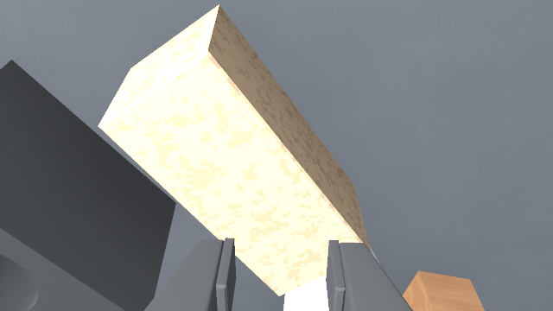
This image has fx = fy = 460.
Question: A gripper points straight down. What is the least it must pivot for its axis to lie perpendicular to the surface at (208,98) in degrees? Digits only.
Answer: 0

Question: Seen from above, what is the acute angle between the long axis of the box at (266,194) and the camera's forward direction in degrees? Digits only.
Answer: 32

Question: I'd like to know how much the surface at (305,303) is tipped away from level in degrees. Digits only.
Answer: 86

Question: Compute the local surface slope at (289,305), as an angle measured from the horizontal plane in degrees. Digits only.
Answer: 84

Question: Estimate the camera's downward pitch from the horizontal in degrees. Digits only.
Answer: 55

